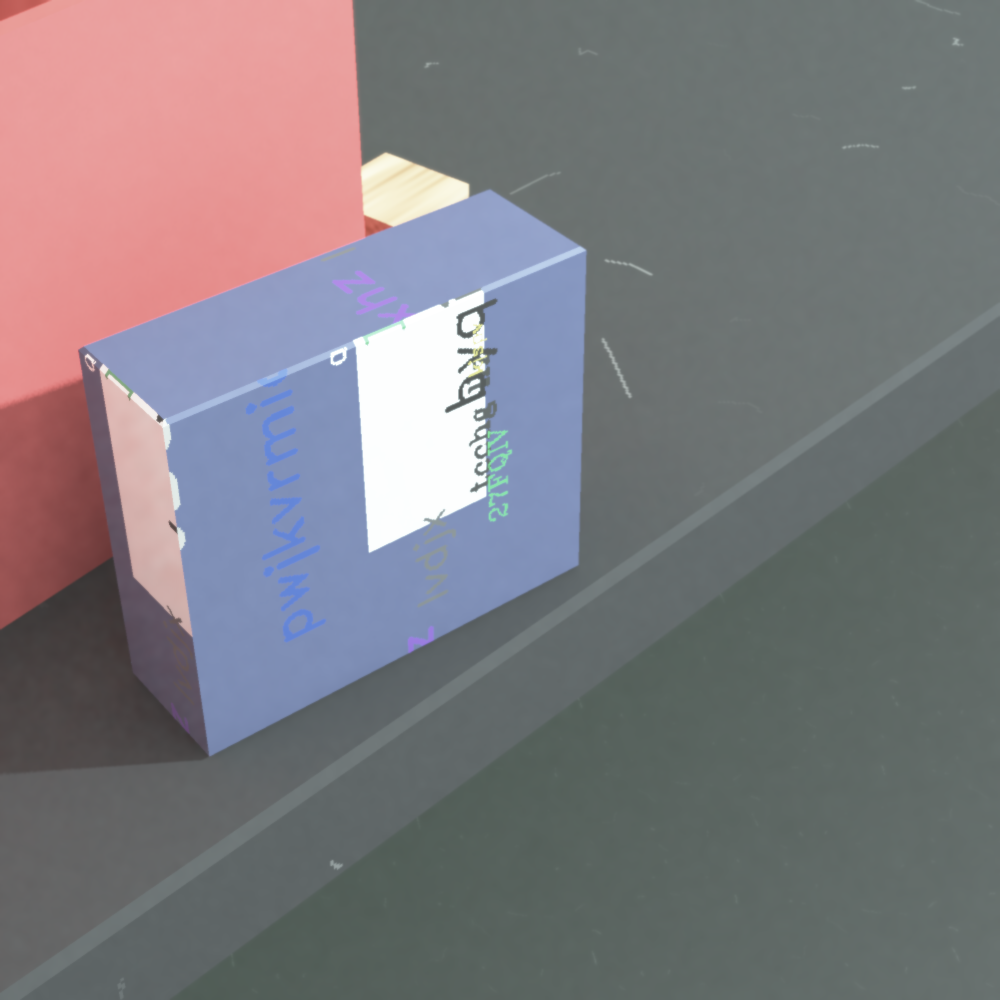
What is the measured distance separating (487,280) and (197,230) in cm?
7.4

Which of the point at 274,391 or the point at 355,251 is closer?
the point at 274,391

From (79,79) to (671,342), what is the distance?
0.573 feet

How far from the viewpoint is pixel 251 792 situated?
35.3 centimetres

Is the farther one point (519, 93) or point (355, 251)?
point (519, 93)

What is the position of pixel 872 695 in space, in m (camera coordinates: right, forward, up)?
(0.275, 1.414, -0.145)

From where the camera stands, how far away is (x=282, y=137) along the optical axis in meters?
0.396

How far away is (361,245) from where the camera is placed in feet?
1.165

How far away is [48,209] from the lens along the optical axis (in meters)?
0.354

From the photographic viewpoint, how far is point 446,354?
13.59 inches

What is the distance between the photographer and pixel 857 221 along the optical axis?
20.29 inches

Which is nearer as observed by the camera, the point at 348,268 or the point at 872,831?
the point at 348,268

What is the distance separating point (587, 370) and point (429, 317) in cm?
12.7

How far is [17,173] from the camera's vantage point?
0.345m

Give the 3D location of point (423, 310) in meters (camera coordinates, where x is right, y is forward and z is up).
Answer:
(-0.014, 0.337, 0.033)

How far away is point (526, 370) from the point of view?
361mm

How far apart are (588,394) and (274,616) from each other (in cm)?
12.8
